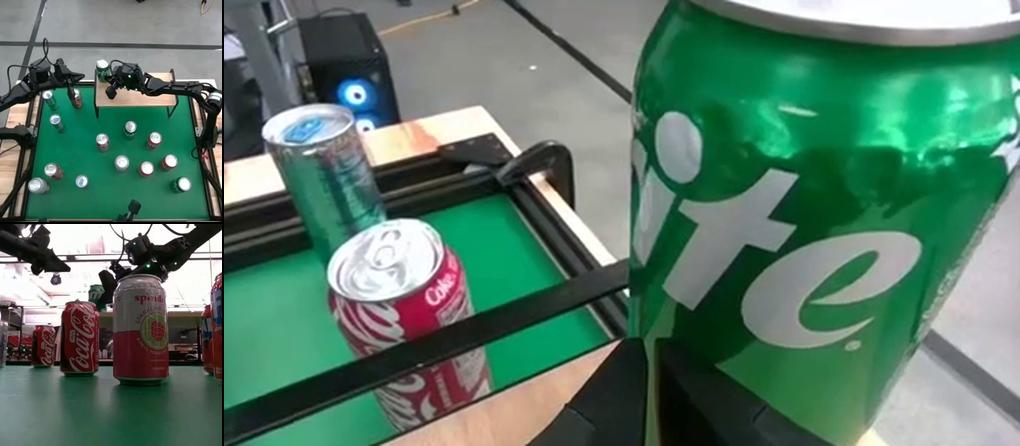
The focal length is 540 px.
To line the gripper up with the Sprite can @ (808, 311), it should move 2.2 cm right and 1.9 cm up.
